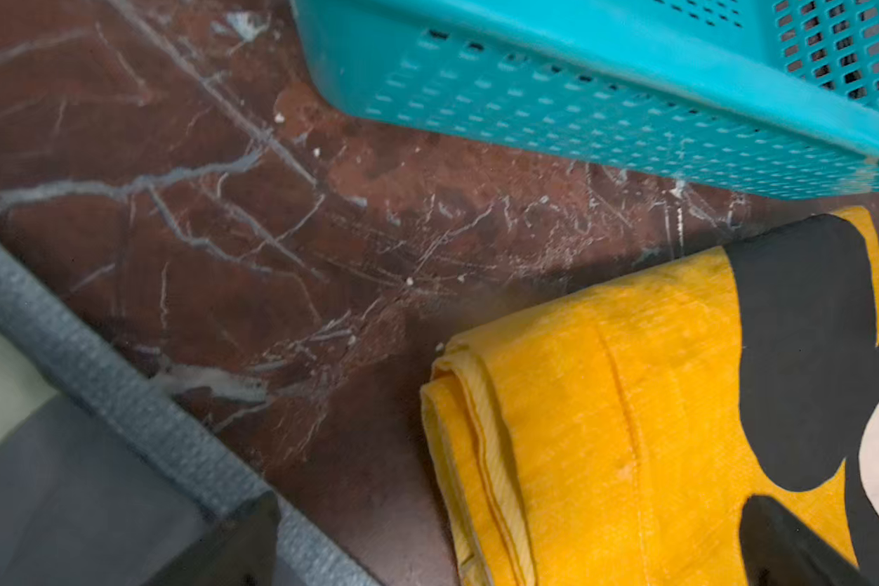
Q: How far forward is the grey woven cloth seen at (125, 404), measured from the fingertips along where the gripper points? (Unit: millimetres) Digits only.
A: 27
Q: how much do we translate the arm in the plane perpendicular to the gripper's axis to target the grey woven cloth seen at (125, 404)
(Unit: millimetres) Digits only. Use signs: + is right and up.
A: [-95, 3]
